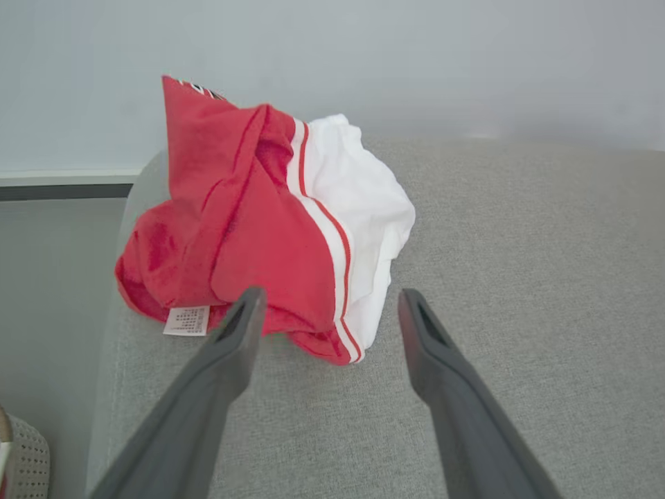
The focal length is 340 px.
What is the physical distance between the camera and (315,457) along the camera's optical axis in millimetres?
196

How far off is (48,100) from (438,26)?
56.7 cm

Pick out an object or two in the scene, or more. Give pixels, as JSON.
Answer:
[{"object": "white care label", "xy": [186, 319]}]

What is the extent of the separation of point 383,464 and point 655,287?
27.6 cm

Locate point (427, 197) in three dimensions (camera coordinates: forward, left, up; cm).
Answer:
(32.8, -9.0, 5.0)

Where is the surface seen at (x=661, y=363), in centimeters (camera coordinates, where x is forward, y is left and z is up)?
(23.2, -24.4, -8.4)

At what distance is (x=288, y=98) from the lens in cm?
52.6

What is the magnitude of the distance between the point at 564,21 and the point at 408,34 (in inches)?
8.39

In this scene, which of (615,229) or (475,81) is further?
(475,81)

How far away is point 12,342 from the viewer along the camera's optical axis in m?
0.538

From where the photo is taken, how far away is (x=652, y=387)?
22.1cm

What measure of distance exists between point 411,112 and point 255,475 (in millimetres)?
541

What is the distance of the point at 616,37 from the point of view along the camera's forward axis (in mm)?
477

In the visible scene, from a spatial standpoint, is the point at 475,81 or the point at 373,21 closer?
the point at 373,21

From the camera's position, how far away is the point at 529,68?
51.3cm

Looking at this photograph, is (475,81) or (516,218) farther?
(475,81)

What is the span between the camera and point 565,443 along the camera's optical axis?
19.8cm

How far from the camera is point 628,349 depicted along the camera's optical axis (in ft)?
0.778
